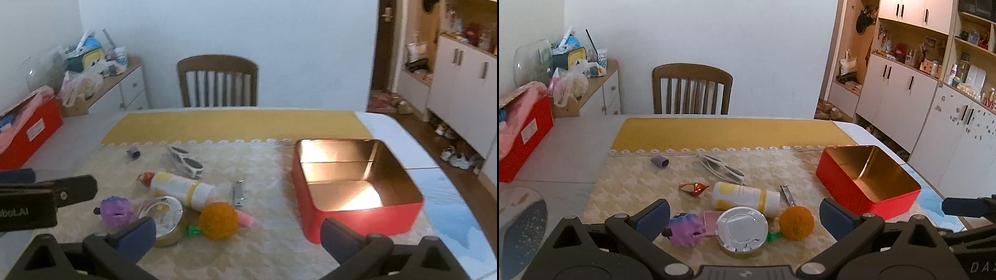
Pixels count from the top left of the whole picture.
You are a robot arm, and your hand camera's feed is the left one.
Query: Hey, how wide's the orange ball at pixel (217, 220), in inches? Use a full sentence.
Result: The orange ball at pixel (217, 220) is roughly 2.1 inches across.
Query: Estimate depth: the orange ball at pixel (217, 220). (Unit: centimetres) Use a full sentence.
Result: Seen from the camera, the orange ball at pixel (217, 220) lies at a depth of 32.3 centimetres.
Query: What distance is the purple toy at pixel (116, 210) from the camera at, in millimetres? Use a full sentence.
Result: The distance between the lens and the purple toy at pixel (116, 210) is 343 millimetres.
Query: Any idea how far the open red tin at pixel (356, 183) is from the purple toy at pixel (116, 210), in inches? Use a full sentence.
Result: The distance from the open red tin at pixel (356, 183) to the purple toy at pixel (116, 210) is 16.3 inches.
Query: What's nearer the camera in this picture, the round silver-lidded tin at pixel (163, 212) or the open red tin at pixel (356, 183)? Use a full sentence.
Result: Of the round silver-lidded tin at pixel (163, 212) and the open red tin at pixel (356, 183), the shallower in depth is the round silver-lidded tin.
